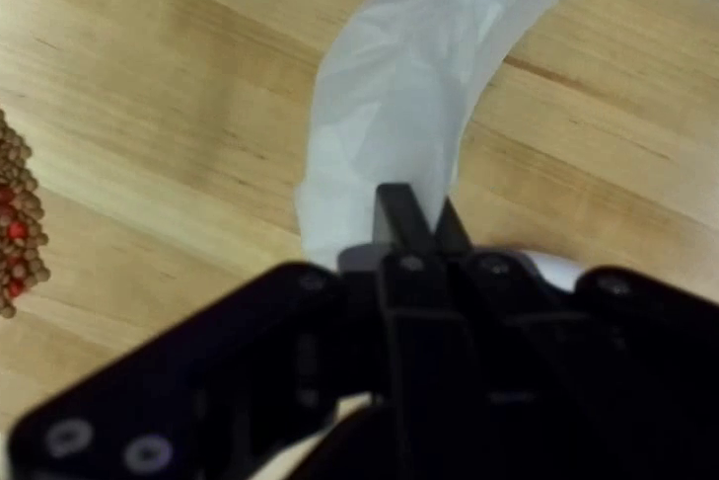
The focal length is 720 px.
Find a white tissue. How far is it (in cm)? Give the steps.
Location: (427, 39)
Edges: (352, 17), (480, 93)
Span in pixels = √((480 − 352)² + (93 − 17)²) = 149 px
Actual span ≈ 3.7 cm
Distance = focal length × actual span ÷ span in pixels = 720 × 3.7 ÷ 149 = 17.9 cm
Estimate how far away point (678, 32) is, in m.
0.327
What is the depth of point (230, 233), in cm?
32.3
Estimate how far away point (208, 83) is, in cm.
32.2
